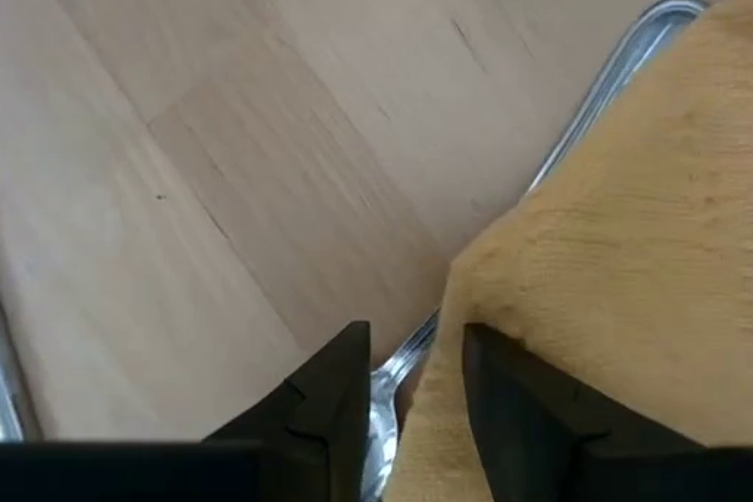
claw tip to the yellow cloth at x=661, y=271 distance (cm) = 5.3
